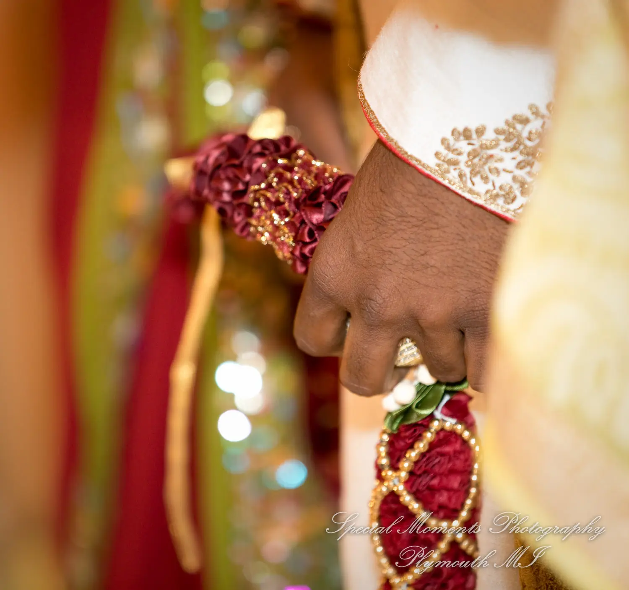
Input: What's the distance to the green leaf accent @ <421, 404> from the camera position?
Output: Depth: 41.0 cm.
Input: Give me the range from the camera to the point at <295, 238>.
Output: It's roughly 41.4 cm from the lens.
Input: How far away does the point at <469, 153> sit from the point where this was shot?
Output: Its depth is about 35.0 cm.
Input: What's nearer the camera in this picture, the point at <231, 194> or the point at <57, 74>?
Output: Going with the point at <231, 194>.
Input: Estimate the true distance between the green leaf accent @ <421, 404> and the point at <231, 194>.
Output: 14.1 cm or so.
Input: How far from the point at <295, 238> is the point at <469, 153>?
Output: Close to 10.1 cm.
